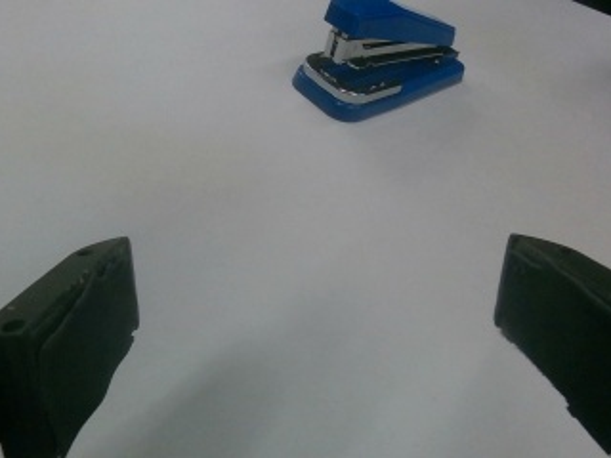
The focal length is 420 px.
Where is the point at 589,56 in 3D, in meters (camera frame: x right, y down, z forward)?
(0.269, -0.165, 0.414)

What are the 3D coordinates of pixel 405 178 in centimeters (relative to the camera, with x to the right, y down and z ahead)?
(5.4, -2.8, 23.1)

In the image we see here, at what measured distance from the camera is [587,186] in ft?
0.864

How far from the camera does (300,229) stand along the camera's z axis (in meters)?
0.190

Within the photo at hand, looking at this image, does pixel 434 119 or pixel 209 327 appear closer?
pixel 209 327

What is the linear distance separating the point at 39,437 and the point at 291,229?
5.40 inches

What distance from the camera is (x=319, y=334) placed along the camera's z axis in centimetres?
15.7

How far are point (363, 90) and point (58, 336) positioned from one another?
0.228 metres

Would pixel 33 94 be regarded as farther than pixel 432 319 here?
Yes

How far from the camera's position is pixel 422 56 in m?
0.290

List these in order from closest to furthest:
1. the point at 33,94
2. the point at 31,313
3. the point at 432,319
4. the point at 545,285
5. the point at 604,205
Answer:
the point at 31,313 → the point at 545,285 → the point at 432,319 → the point at 33,94 → the point at 604,205

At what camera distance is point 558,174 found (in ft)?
0.871

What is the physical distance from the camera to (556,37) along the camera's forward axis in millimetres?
433

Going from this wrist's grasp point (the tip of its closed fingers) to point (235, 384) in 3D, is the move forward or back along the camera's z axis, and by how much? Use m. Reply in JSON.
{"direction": "forward", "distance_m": 0.024}

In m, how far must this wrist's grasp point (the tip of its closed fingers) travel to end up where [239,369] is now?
0.055

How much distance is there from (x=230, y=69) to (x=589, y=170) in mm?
239

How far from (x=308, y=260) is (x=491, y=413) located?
88mm

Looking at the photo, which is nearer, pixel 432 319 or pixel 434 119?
pixel 432 319

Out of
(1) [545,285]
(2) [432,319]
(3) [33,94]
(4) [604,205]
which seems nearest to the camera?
(1) [545,285]

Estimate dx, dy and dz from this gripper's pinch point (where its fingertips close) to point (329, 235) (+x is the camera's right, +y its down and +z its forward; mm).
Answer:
(9, -4, 77)

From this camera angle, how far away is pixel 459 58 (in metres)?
0.353

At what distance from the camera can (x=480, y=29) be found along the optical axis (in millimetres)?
408

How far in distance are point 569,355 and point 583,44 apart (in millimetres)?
472

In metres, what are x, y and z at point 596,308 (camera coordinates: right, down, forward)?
(0.047, 0.013, 0.071)

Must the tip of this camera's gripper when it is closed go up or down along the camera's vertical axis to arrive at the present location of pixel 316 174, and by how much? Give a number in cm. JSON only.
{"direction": "up", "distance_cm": 3.6}

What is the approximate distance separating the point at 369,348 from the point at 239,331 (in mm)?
49

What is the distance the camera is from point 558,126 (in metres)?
0.307
